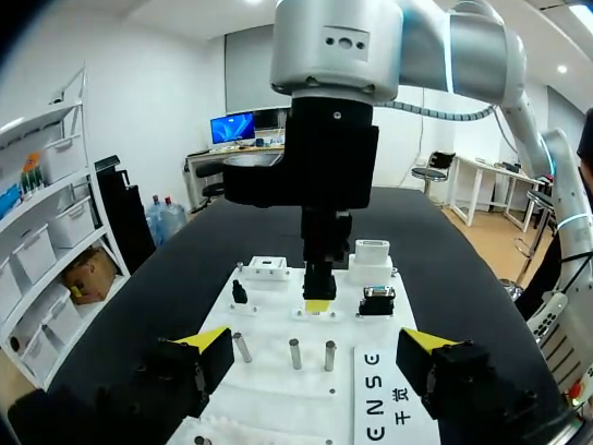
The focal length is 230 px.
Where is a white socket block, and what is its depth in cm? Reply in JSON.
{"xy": [372, 252], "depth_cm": 29.5}
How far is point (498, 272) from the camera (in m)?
1.41
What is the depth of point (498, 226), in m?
2.15
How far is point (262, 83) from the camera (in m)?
2.62
